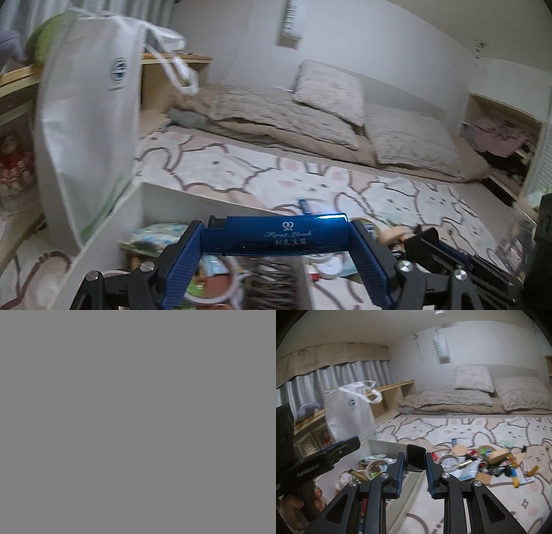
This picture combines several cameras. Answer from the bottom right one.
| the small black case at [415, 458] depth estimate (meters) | 0.113 |
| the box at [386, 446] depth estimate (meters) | 0.404 |
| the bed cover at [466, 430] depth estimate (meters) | 0.553 |
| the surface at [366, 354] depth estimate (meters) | 0.912 |
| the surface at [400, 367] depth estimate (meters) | 1.277 |
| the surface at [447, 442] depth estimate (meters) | 0.516 |
